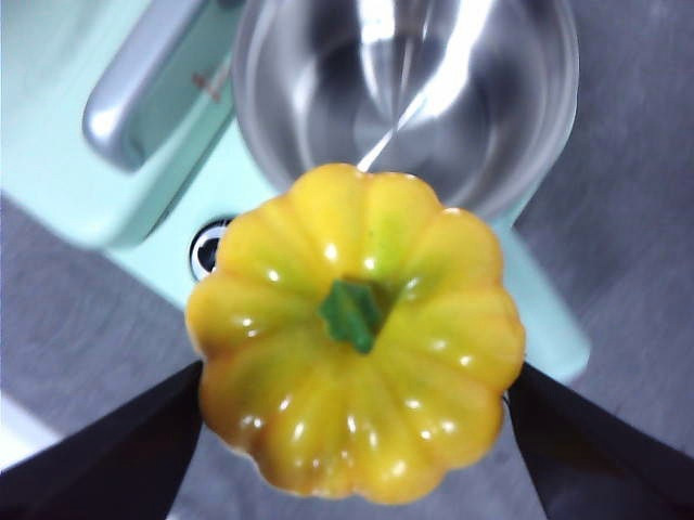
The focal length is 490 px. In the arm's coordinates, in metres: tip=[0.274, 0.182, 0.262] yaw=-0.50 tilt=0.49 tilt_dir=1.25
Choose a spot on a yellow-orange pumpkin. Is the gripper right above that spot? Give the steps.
Yellow-orange pumpkin: at (358, 336)
Going straight down, the gripper lands at: (359, 375)
Error right in the image ~ 0.003 m
Error up in the image ~ 0.012 m
Image right, in the arm's axes = (cos(yaw), sin(yaw)) = (cos(-0.50), sin(-0.50)) = (0.878, -0.479)
Image up, in the arm's axes = (-sin(yaw), cos(yaw)) = (0.479, 0.878)
Move = error right * image right + error up * image up = 0.003 * (0.878, -0.479) + 0.012 * (0.479, 0.878) = (0.008, 0.009) m
New position = tip + move = (0.274, 0.182) + (0.008, 0.009) = (0.282, 0.191) m
Distance to move = sqrt(0.008**2 + 0.009**2) = 0.012 m
Lined up (within 0.02 m)? 0.012 < 0.02, so yes
